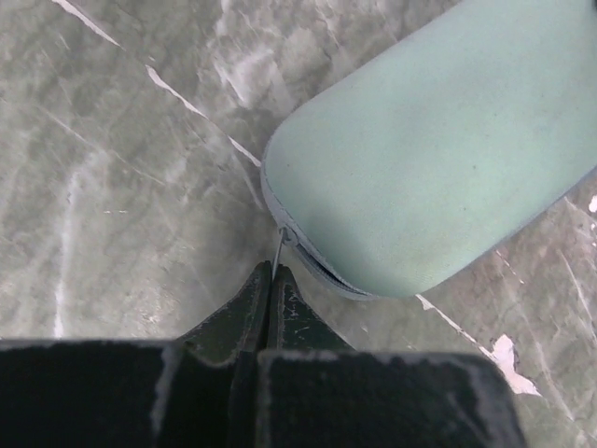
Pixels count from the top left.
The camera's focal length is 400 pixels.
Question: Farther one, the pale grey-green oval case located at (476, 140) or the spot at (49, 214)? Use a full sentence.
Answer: Of the pale grey-green oval case located at (476, 140) and the spot at (49, 214), the one farther from the camera is the spot at (49, 214).

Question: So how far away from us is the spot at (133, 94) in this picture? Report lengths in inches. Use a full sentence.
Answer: The range from the camera to the spot at (133, 94) is 5.9 inches.

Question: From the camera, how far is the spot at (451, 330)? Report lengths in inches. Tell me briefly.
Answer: The spot at (451, 330) is at a depth of 6.8 inches.

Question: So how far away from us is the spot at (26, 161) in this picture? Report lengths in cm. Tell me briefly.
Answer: The depth of the spot at (26, 161) is 14.5 centimetres.

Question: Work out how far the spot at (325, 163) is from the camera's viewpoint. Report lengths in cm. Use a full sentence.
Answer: The estimated depth of the spot at (325, 163) from the camera is 11.2 centimetres.

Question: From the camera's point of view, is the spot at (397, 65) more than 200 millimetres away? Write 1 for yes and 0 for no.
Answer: 0

